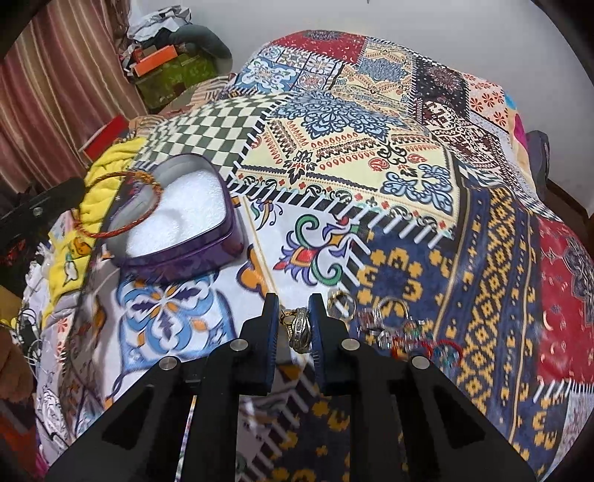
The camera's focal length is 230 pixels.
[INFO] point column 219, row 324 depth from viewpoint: 12.2 centimeters
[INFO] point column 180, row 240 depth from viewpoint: 12.4 centimeters
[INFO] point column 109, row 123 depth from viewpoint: 75.8 centimeters
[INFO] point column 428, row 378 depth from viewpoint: 5.6 centimeters
